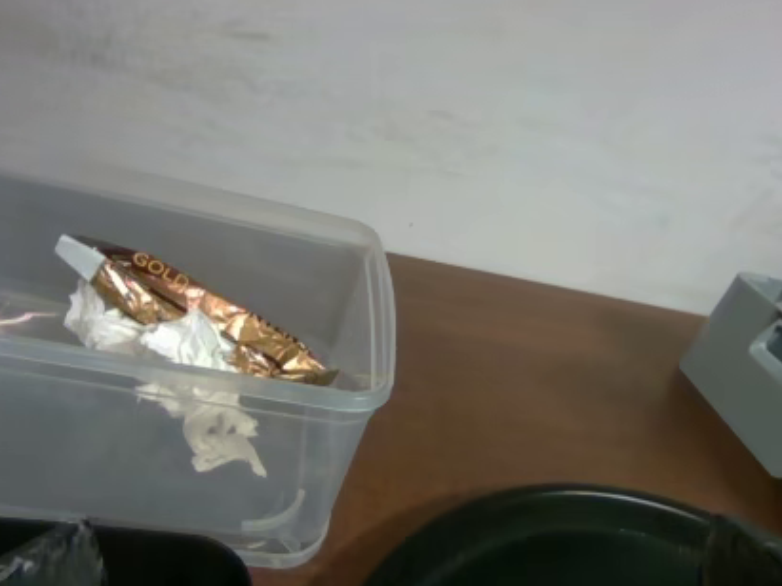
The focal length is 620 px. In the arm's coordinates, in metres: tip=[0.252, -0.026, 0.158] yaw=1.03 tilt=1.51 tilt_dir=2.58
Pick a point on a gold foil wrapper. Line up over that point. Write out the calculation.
Gold foil wrapper: pixel (149, 290)
Spot straight below the gripper: below the picture
Error right in the picture ≈ -0.121 m
Error up in the picture ≈ 0.250 m
Picture right, in the arm's axes = (cos(yaw), sin(yaw)) = (cos(1.03), sin(1.03)) = (0.515, 0.857)
Picture up, in the arm's axes = (-sin(yaw), cos(yaw)) = (-0.857, 0.515)
Move = error right · picture right + error up · picture up = -0.121 · (0.515, 0.857) + 0.250 · (-0.857, 0.515) = (-0.277, 0.025) m
New position = tip + move = (0.252, -0.026) + (-0.277, 0.025) = (-0.025, -0.001) m
Length of the move = √((-0.277)² + 0.025²) = 0.278 m
Lined up already (within 0.02 m)? 0.278 ≥ 0.02, so no
